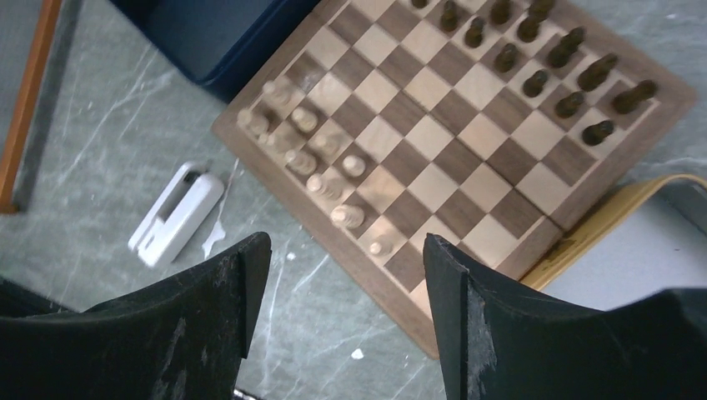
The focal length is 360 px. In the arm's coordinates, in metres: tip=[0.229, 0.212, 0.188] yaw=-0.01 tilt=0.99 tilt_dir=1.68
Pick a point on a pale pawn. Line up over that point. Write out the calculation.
Pale pawn: at (347, 214)
Spot straight below the gripper: (387, 241)
Offset right in the picture ≈ -0.023 m
Offset up in the picture ≈ 0.020 m
Picture right, in the arm's axes = (cos(yaw), sin(yaw)) = (cos(-0.01), sin(-0.01)) = (1.000, -0.010)
Picture up, in the arm's axes = (-sin(yaw), cos(yaw)) = (0.010, 1.000)
Move = offset right × picture right + offset up × picture up = -0.023 × (1.000, -0.010) + 0.020 × (0.010, 1.000) = (-0.023, 0.020) m
Goal = tip + move = (0.229, 0.212) + (-0.023, 0.020) = (0.206, 0.232) m
Distance to move = √((-0.023)² + 0.020²) = 0.030 m
Lined up already (within 0.02 m)? 0.030 ≥ 0.02, so no
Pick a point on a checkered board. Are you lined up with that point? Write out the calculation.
Checkered board: at (484, 175)
Spot straight below the gripper: (387, 241)
Offset right in the picture ≈ 0.078 m
Offset up in the picture ≈ 0.053 m
Picture right, in the arm's axes = (cos(yaw), sin(yaw)) = (cos(-0.01), sin(-0.01)) = (1.000, -0.010)
Picture up, in the arm's axes = (-sin(yaw), cos(yaw)) = (0.010, 1.000)
Move = offset right × picture right + offset up × picture up = 0.078 × (1.000, -0.010) + 0.053 × (0.010, 1.000) = (0.079, 0.052) m
Goal = tip + move = (0.229, 0.212) + (0.079, 0.052) = (0.308, 0.264) m
Distance to move = √(0.079² + 0.052²) = 0.095 m
Lined up (within 0.02 m)? 0.095 ≥ 0.02, so no
